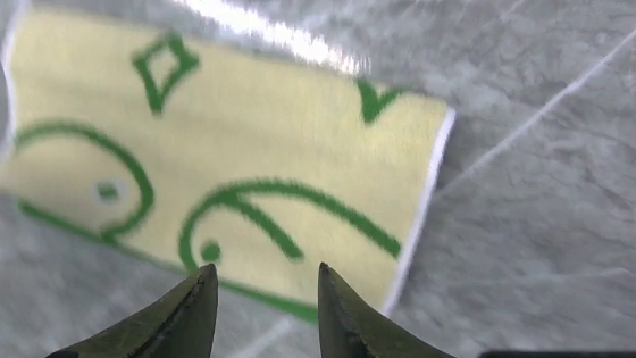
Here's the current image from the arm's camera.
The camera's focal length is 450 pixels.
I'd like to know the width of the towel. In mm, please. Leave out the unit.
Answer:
123
